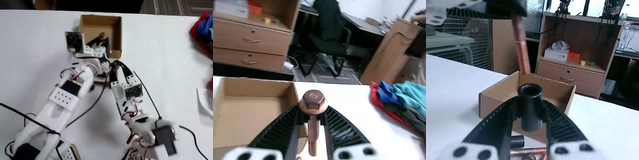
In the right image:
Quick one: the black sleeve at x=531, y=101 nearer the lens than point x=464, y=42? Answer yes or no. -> yes
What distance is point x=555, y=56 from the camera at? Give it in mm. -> about 1219 mm
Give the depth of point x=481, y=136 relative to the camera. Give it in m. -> about 0.087 m
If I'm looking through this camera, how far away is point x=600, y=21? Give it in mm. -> about 954 mm
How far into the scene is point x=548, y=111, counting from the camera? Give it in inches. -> about 4.5 in
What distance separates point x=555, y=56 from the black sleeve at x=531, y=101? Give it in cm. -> about 113.4 cm
